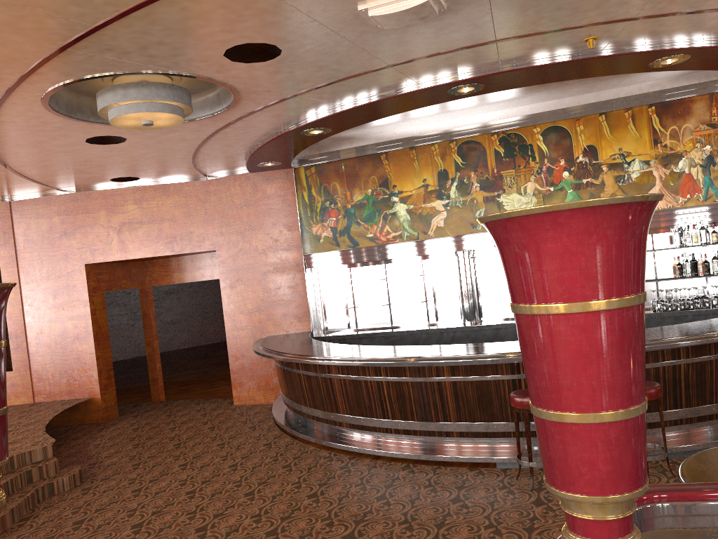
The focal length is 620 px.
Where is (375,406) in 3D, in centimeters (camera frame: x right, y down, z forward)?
(17, 131, 636)

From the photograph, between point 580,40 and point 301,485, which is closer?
point 580,40

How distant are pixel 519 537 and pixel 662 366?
222 cm

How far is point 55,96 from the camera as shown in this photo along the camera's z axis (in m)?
5.42

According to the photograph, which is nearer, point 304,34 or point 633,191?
point 304,34

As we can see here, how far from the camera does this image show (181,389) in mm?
12172

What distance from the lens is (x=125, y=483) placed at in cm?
637

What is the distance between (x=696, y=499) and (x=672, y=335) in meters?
4.22

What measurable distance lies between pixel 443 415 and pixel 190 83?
12.9ft

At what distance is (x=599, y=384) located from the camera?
4.09ft

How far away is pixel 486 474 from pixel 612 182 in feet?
14.4

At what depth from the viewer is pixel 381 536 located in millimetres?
4471

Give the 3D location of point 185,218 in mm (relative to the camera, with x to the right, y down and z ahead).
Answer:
(-2704, -927, 9689)

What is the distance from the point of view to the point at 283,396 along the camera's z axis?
323 inches

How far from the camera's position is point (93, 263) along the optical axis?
9.65m

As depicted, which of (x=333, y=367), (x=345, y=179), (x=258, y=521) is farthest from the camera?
(x=345, y=179)

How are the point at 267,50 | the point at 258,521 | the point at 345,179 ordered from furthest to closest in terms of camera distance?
the point at 345,179 → the point at 267,50 → the point at 258,521

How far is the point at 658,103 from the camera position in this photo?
7710 millimetres

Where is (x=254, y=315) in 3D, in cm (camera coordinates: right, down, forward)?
(-161, 57, 957)

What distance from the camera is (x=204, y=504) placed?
553 centimetres

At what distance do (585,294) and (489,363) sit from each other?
4.56m

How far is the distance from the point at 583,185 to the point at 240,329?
213 inches

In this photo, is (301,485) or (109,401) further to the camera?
(109,401)
